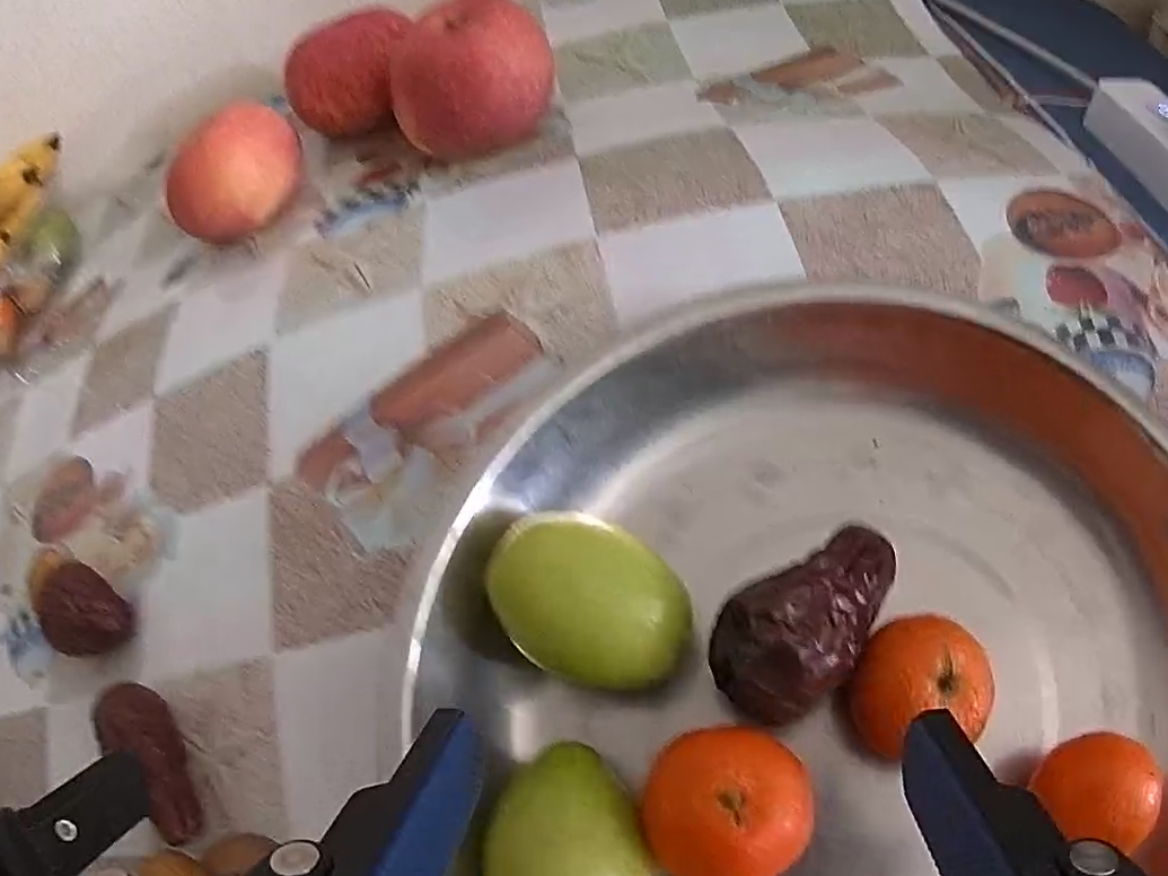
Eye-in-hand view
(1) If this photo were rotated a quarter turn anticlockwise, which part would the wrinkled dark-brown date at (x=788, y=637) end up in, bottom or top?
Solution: Top.
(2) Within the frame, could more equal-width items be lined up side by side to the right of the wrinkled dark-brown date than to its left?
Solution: No.
